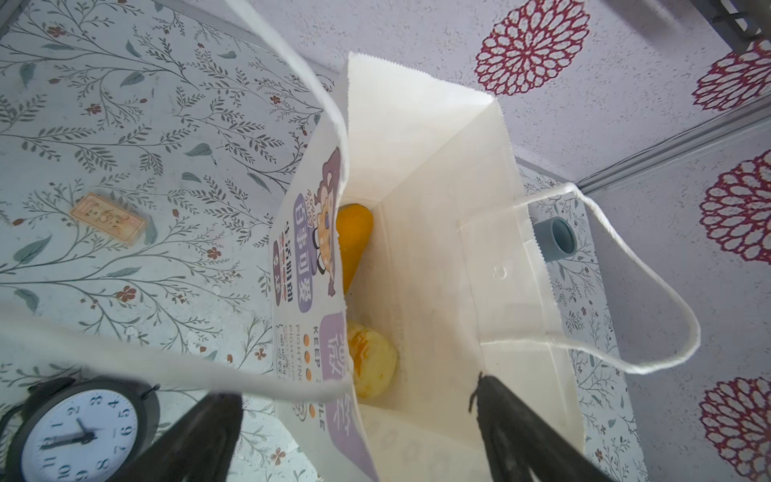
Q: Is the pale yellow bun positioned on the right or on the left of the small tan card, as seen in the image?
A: right
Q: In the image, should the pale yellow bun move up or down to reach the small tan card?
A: up
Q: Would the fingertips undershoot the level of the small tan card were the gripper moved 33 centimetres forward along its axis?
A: no
